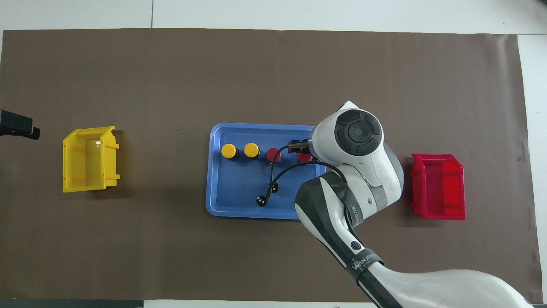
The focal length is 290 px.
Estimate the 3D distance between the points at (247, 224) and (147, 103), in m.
0.465
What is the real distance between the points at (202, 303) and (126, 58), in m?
0.748
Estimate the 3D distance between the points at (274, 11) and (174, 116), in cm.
45.1
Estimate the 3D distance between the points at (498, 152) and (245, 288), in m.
0.825
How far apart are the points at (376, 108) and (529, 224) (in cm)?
54.1
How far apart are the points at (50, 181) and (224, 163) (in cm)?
50.7
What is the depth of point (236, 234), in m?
0.837
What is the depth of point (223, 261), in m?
0.819
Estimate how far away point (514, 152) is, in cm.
85.1
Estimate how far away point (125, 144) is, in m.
0.852
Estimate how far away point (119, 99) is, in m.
0.877
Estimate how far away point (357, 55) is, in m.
0.889
